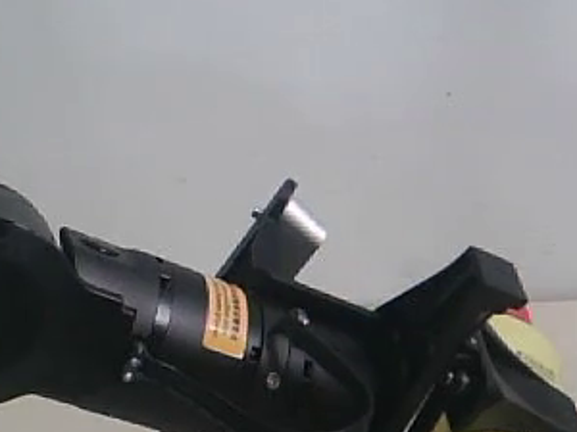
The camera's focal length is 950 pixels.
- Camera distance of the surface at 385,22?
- Approximately 64 cm.
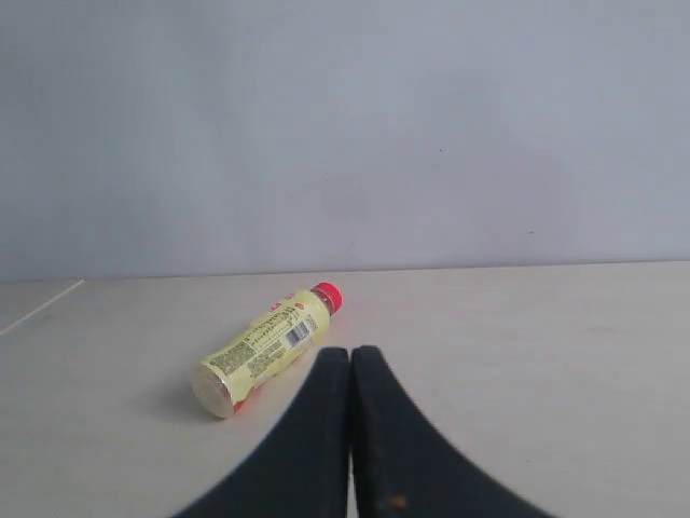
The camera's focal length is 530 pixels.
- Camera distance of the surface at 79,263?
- Approximately 91 cm.
